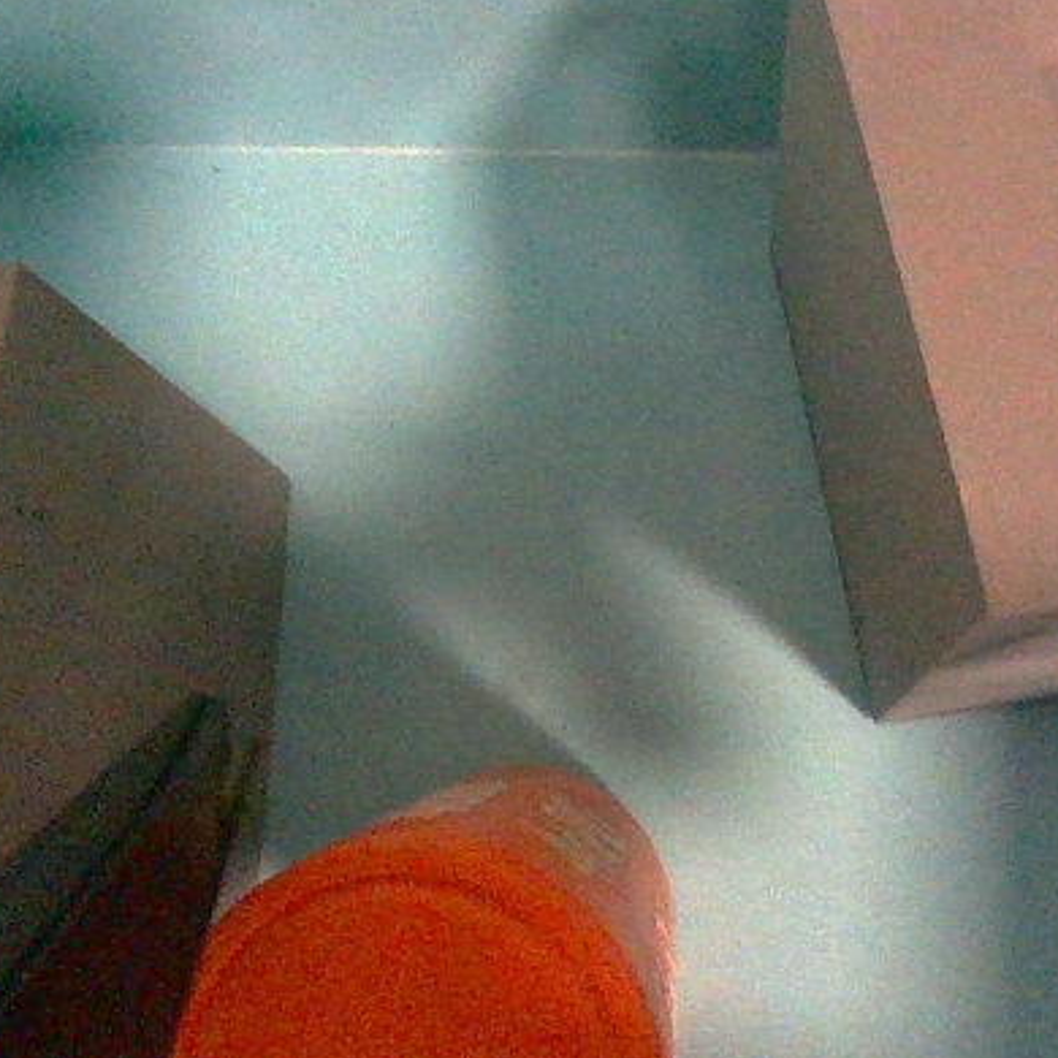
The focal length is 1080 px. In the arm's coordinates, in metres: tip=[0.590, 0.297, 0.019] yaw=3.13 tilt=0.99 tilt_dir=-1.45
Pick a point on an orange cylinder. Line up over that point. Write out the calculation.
Orange cylinder: at (478, 948)
Going straight down, the gripper lands at: (671, 817)
Gap right in the image ≈ -0.013 m
Gap up in the image ≈ -0.021 m
Image right, in the arm's axes = (cos(yaw), sin(yaw)) = (cos(3.13), sin(3.13)) = (-1.000, 0.012)
Image up, in the arm's axes = (-sin(yaw), cos(yaw)) = (-0.012, -1.000)
Move = gap right × image right + gap up × image up = -0.013 × (-1.000, 0.012) + (-0.021) × (-0.012, -1.000) = (0.013, 0.021) m
New position = tip + move = (0.590, 0.297) + (0.013, 0.021) = (0.603, 0.318) m
Length of the move = √(0.013² + 0.021²) = 0.025 m
Lined up already (within 0.02 m)? 0.025 ≥ 0.02, so no
